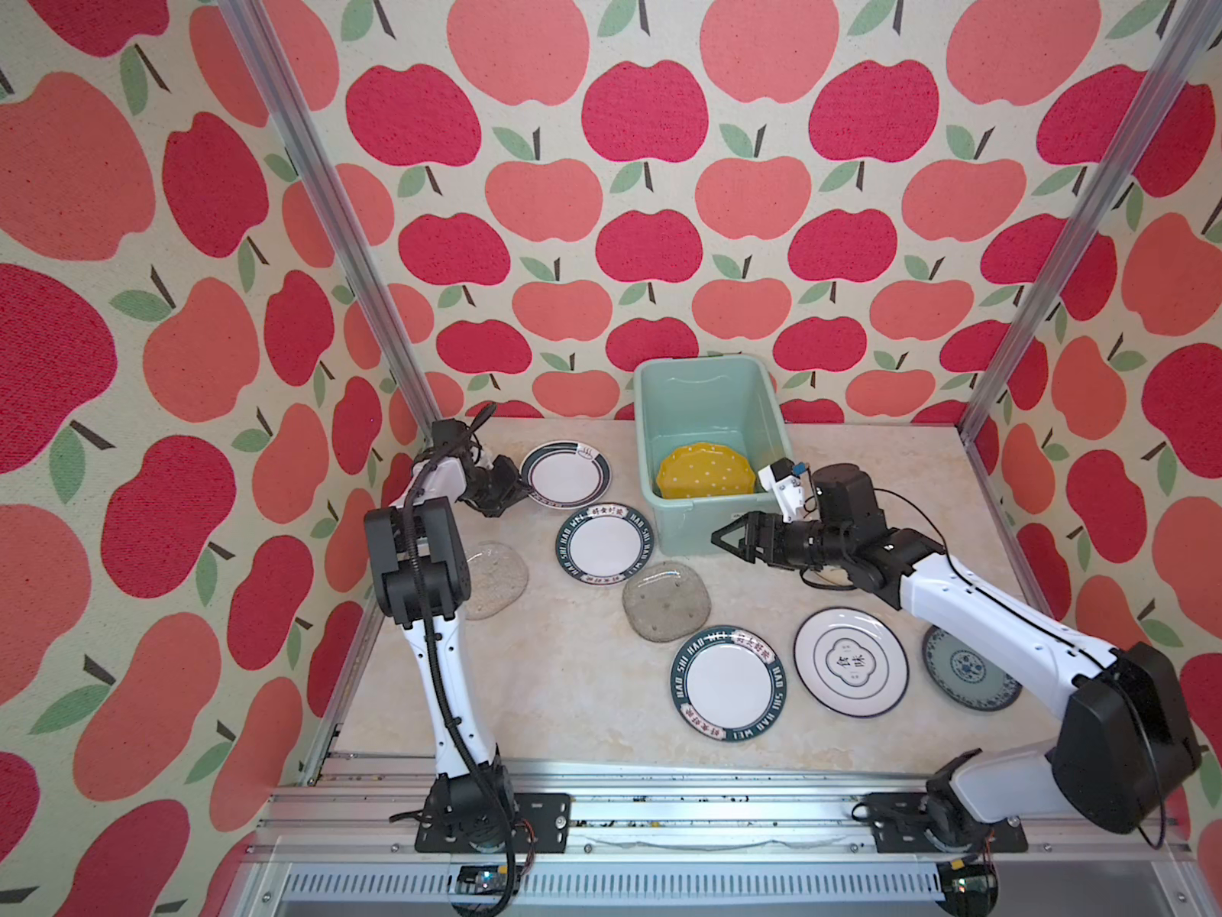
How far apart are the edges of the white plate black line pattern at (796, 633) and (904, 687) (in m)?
0.178
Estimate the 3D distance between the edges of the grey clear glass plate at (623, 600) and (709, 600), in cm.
14.9
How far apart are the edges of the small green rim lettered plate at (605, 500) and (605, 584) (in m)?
0.171
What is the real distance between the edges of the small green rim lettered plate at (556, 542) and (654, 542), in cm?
18.1
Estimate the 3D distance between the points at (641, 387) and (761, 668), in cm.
53.4
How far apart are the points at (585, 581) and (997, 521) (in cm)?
83.5
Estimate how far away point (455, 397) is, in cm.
122.0
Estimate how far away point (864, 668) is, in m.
0.892
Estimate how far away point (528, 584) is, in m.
0.979
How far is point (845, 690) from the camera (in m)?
0.868
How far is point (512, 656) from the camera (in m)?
0.915
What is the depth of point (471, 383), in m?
1.188
